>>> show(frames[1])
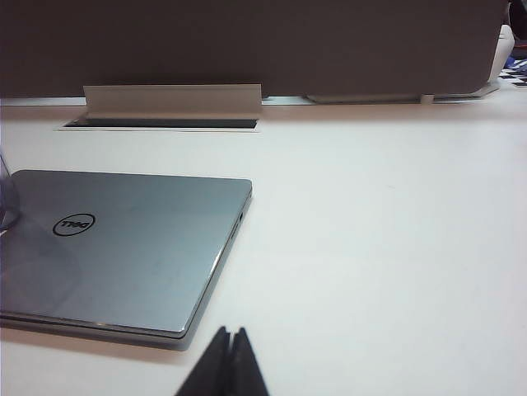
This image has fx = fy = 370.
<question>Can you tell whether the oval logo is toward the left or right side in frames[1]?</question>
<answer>Left.</answer>
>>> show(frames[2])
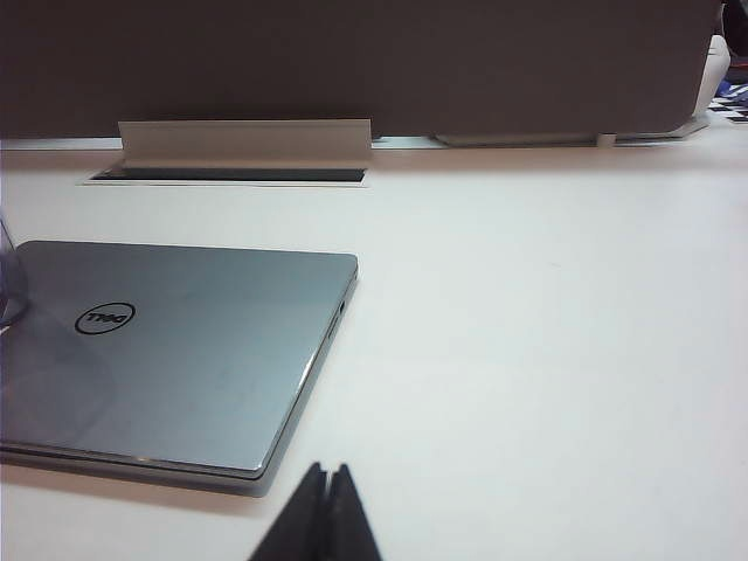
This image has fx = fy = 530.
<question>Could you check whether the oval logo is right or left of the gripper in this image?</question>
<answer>Left.</answer>
